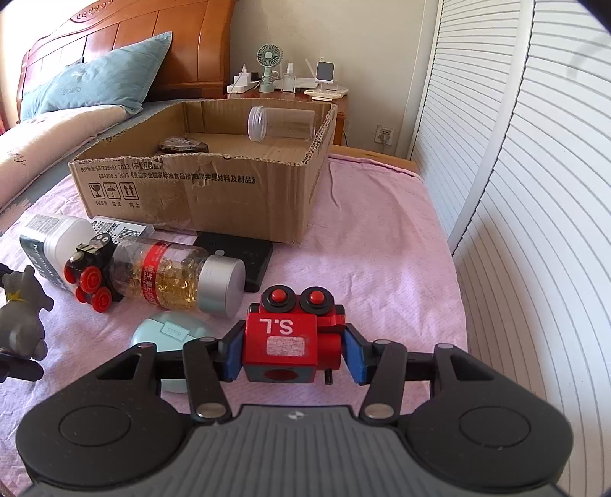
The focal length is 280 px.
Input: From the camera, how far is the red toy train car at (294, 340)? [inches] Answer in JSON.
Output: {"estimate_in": 4.9}
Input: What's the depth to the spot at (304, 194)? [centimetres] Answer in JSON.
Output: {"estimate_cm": 20.7}
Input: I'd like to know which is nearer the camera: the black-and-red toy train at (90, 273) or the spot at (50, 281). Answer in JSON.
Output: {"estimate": "black-and-red toy train at (90, 273)"}
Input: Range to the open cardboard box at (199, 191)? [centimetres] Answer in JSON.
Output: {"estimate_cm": 21.4}
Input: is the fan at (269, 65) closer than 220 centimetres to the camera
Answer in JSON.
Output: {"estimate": true}
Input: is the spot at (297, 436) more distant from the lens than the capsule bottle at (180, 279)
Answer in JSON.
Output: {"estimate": false}
